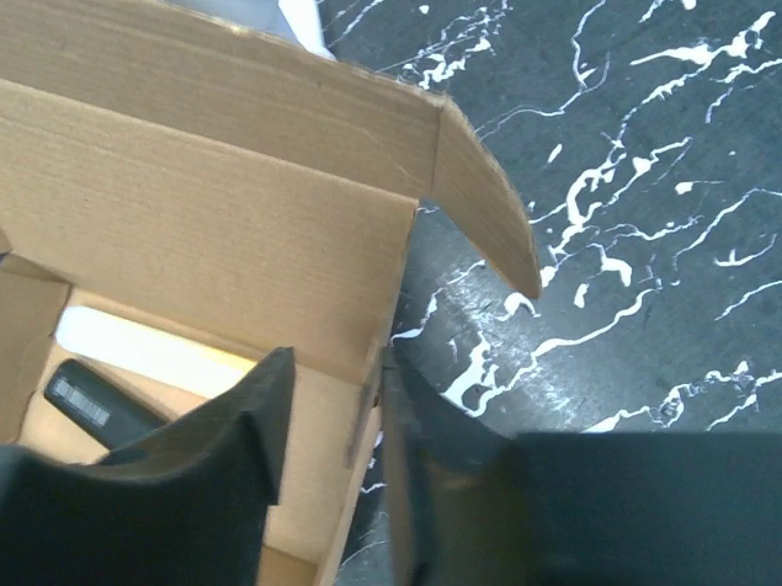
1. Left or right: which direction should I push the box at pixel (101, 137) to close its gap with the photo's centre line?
right
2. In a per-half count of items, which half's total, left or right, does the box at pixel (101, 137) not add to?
right
